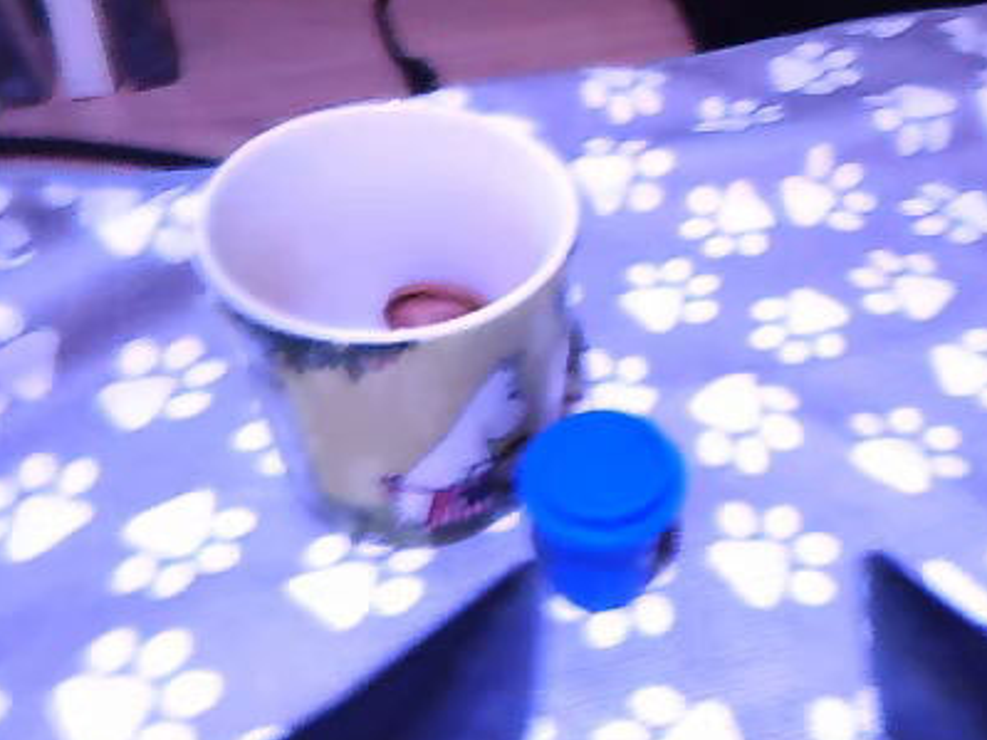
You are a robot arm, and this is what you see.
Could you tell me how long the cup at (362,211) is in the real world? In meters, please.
0.107 meters
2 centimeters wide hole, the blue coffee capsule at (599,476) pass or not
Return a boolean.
false
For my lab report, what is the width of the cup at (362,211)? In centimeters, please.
7.2 centimeters
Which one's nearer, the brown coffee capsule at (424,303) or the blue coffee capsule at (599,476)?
the blue coffee capsule
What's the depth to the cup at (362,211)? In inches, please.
11.2 inches
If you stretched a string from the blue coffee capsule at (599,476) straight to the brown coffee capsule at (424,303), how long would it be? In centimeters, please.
8.5 centimeters
